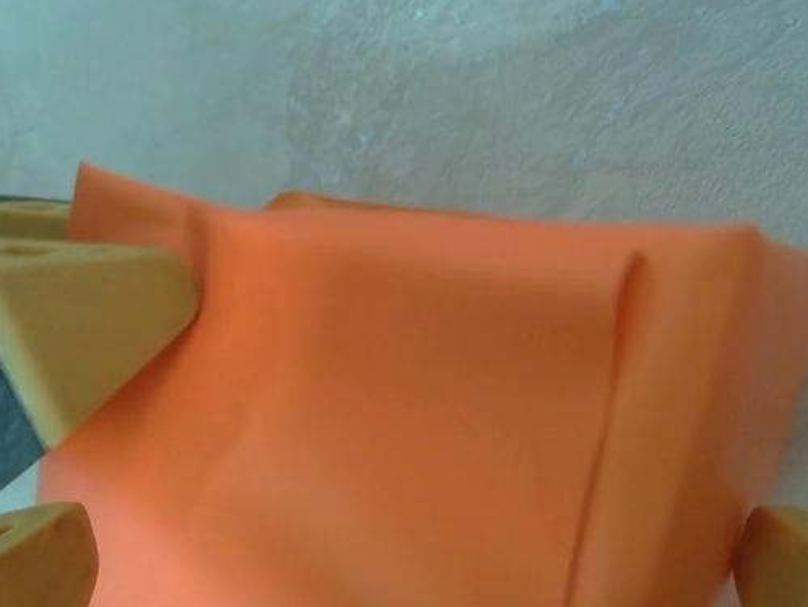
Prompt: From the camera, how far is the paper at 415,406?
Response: around 112 mm

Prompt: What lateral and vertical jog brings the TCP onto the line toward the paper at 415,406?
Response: left 0 mm and up 6 mm

